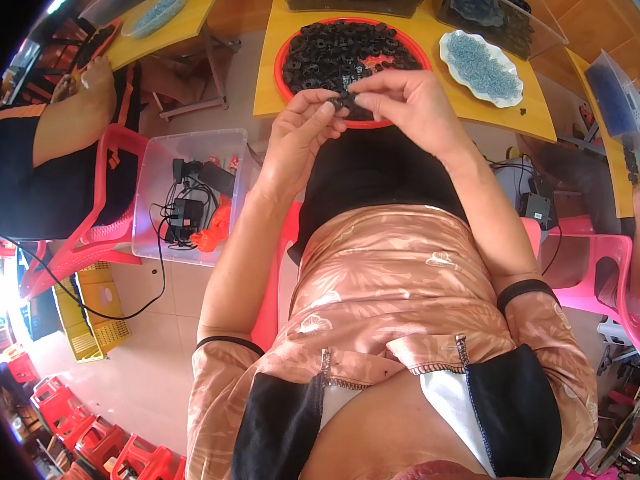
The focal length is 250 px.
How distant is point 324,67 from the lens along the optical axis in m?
0.309

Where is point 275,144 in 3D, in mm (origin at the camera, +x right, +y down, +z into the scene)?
(-50, -104, 256)

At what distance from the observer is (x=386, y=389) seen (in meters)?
0.173

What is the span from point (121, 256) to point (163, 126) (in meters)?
0.585

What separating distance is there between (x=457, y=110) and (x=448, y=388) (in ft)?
1.335

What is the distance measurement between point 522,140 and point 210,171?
3.992 feet

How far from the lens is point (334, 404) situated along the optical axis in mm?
161

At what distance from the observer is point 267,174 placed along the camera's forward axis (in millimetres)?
265

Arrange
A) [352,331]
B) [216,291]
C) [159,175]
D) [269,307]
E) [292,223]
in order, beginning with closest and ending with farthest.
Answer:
[352,331] < [216,291] < [269,307] < [292,223] < [159,175]

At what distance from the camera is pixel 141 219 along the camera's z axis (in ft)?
1.727

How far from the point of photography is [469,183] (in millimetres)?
222

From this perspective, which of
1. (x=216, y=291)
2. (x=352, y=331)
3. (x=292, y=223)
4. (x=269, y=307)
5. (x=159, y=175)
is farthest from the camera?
(x=159, y=175)

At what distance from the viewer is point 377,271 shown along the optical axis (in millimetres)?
265

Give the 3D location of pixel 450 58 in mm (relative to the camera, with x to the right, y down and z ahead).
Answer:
(218, -323, 305)

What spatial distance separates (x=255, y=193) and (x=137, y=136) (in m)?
0.547

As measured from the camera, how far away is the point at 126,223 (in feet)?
1.830

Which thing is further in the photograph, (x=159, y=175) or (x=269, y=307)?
(x=159, y=175)

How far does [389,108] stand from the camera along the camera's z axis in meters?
0.213

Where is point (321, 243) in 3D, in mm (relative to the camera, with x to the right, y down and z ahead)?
(2, 5, 358)

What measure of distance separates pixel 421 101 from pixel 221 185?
1.720 ft

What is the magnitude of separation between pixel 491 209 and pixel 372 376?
8.51 inches

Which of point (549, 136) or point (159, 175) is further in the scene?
point (159, 175)

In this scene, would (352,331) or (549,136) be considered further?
(549,136)
